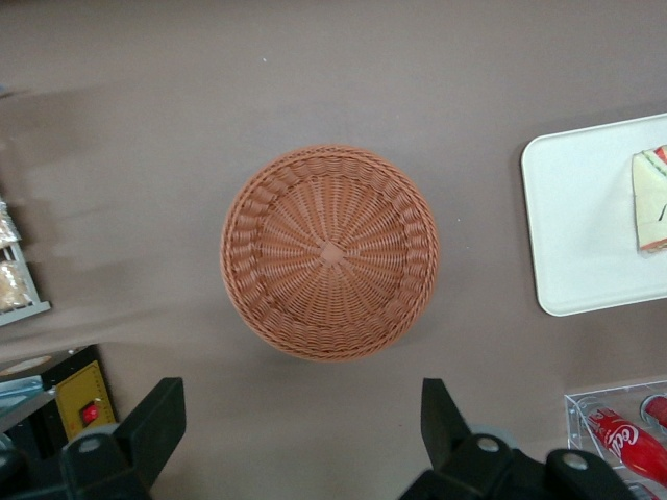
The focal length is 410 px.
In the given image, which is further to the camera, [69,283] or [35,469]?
[69,283]

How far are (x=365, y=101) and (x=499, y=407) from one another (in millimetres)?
504

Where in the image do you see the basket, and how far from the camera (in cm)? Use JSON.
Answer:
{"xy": [329, 252], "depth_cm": 58.6}

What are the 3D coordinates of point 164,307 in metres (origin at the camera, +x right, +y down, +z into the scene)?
(-0.259, 0.079, 0.605)

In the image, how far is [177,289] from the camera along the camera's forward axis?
601 millimetres

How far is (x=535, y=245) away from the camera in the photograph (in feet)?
1.938

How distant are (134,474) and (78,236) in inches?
24.04

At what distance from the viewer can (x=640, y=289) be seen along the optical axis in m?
0.598

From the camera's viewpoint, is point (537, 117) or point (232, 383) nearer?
point (537, 117)

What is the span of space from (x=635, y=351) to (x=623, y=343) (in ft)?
0.074

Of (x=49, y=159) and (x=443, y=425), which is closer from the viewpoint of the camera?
(x=443, y=425)

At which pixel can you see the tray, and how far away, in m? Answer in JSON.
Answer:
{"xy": [578, 219], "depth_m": 0.585}

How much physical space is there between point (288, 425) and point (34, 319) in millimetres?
417

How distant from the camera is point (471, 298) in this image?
0.602m

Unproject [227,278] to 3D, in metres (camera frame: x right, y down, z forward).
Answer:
(-0.146, 0.031, 0.543)

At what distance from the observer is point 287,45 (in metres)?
0.558

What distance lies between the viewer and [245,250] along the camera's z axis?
565 mm

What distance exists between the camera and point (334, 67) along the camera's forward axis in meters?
0.561

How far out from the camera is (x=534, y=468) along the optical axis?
102mm
